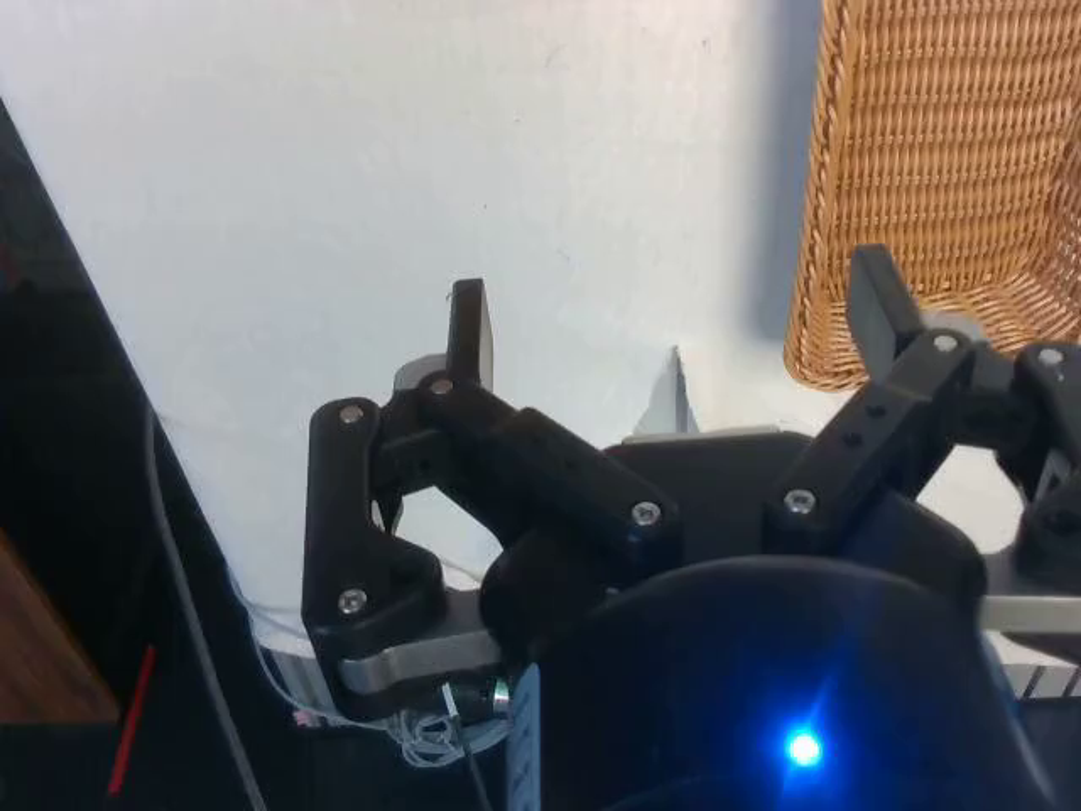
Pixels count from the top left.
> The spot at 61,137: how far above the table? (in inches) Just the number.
0
